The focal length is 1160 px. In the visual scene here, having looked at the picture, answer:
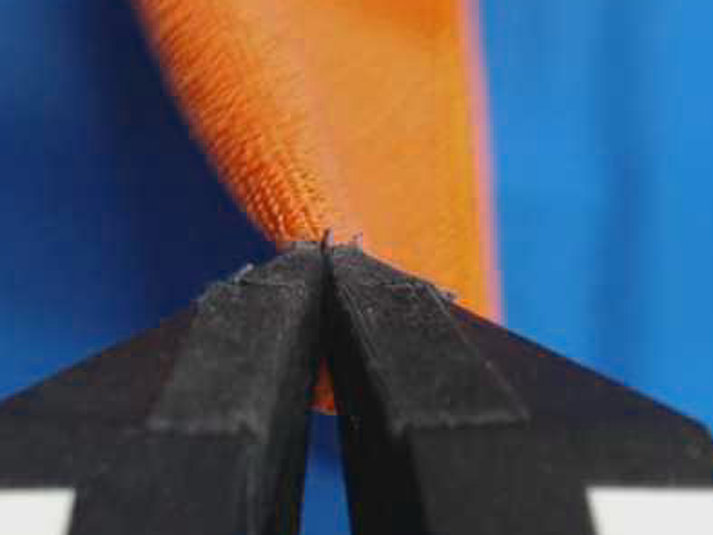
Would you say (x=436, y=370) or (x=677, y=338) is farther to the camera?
(x=677, y=338)

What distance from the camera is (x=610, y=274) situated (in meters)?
0.31

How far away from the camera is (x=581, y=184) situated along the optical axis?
31.8 centimetres

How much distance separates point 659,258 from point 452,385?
0.24m

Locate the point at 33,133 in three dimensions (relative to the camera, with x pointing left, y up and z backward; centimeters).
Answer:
(8.4, 3.5, -29.7)

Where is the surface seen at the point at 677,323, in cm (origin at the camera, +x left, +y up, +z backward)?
(-8.6, -1.5, -31.5)

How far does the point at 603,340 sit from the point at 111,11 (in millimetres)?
158

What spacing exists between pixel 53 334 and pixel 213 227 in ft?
0.16

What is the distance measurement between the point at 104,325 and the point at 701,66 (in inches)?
7.12

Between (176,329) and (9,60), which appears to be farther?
(9,60)

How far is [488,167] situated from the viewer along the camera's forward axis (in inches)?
12.37

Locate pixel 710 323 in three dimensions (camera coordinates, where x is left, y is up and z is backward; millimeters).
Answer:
(-95, -15, -316)

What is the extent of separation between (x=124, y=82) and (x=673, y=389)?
0.17m

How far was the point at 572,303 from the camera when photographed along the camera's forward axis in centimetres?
31.1

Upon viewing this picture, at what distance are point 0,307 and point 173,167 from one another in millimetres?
57

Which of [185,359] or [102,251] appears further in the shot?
[102,251]

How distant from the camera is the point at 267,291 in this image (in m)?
0.12

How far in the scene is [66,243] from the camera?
0.29 m

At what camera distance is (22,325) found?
28.8 centimetres

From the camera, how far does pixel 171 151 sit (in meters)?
0.30

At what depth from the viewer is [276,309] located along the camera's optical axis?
0.11 meters
